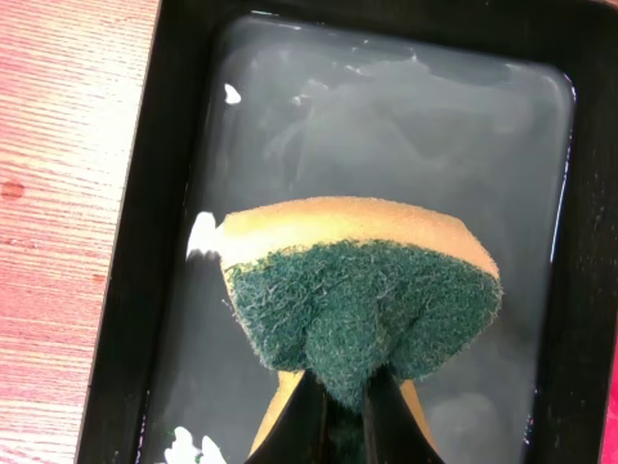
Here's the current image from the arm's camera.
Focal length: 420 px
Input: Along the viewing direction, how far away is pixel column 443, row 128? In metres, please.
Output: 0.188 metres
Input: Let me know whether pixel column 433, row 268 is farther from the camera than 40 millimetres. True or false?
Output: true
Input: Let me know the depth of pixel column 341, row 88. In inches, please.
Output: 7.6 inches
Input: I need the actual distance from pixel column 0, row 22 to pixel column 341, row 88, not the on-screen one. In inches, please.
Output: 6.4 inches
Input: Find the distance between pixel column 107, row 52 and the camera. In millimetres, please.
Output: 205 millimetres
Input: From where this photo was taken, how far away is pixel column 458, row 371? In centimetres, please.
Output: 18.2 centimetres
